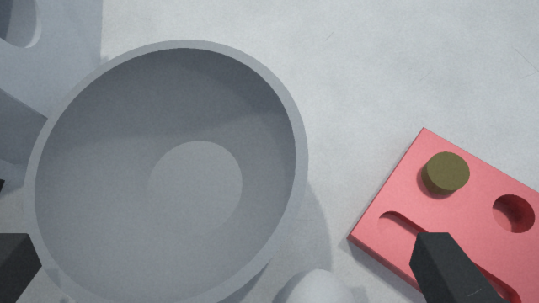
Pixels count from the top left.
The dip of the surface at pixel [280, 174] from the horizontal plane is 55°.
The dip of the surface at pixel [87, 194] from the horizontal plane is 55°.
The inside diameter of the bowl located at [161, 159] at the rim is 0.09 m.
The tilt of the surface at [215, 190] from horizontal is 0°.
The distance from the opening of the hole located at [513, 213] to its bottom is 0.01 m.
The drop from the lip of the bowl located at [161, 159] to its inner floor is 0.04 m.
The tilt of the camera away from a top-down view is 22°.
